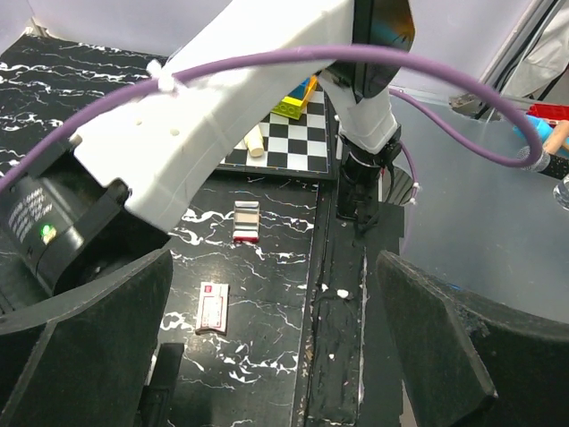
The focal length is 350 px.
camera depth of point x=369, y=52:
192 mm.
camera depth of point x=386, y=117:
447 mm.
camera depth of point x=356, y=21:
224 mm.
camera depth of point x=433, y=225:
600 mm.
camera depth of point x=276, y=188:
607 mm.
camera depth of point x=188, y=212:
563 mm.
